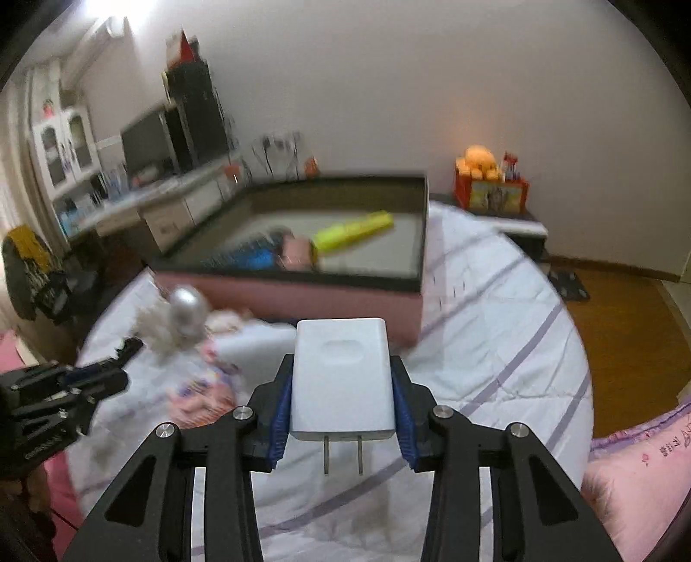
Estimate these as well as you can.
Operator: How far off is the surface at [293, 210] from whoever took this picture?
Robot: 39.1 cm
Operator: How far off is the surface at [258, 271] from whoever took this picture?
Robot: 18.9 cm
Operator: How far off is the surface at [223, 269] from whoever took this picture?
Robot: 20.0 cm
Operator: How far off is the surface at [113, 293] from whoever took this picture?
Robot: 158.8 cm
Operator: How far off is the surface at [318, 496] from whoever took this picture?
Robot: 11.3 cm
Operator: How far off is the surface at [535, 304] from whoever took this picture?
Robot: 19.2 cm
